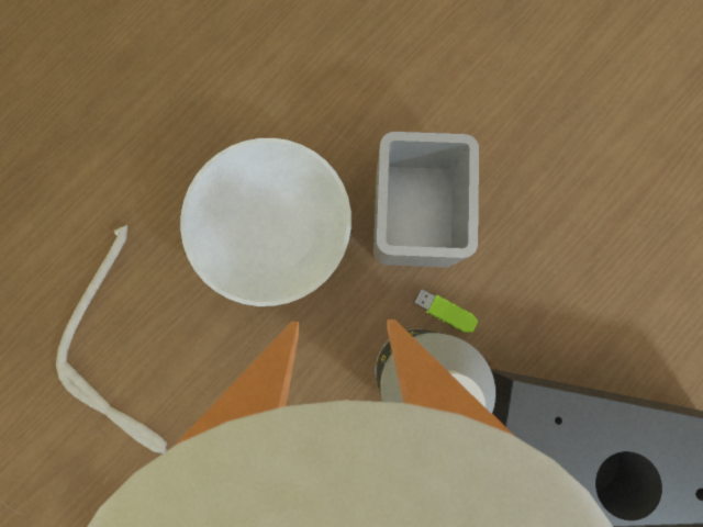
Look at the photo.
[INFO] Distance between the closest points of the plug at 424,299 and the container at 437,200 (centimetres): 1.8 centimeters
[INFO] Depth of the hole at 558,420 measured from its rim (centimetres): 0.8 centimeters
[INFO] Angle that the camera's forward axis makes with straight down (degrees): 6°
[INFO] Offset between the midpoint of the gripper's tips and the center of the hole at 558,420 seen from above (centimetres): 13.9 centimeters
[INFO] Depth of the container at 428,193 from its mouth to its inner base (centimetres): 5.5 centimeters
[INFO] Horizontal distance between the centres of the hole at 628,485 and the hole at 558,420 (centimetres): 5.4 centimeters
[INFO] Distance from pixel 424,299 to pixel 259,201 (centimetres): 14.9 centimeters
